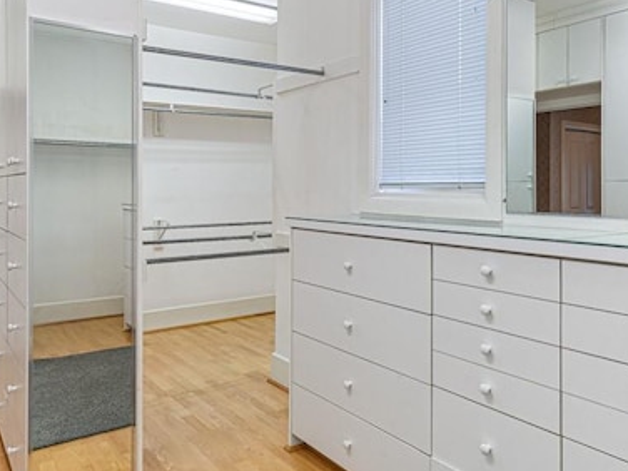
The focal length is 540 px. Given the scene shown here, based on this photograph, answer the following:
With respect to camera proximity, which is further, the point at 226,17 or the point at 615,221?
the point at 226,17

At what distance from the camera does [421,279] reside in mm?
1954

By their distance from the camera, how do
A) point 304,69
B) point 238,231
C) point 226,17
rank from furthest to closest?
point 238,231 > point 226,17 > point 304,69

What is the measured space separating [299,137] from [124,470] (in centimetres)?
207

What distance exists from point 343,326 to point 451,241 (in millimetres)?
697

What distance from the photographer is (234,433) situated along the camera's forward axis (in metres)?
2.88

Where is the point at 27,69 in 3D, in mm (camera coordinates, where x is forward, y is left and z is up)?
(1882, 1013, 588)

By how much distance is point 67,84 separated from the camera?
2.01 metres

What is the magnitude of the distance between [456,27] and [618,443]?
178cm

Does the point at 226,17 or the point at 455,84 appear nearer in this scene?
the point at 455,84

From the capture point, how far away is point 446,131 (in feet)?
8.26

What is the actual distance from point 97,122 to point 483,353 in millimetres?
1638

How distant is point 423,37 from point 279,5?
1.36 meters

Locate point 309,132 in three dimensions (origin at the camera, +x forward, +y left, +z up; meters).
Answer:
(3.30, 0.03, 0.63)

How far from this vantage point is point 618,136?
1.89m

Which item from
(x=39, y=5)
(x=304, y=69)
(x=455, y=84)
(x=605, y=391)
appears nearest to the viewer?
(x=605, y=391)

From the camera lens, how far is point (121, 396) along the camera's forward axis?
219 cm

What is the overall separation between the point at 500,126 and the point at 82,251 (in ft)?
5.72

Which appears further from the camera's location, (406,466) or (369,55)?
(369,55)

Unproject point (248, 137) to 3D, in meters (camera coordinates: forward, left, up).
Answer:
(5.41, 0.66, 0.98)

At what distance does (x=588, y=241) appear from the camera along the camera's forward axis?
1.49 metres

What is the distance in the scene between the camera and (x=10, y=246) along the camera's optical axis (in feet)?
7.53

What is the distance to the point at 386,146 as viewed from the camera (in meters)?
2.82
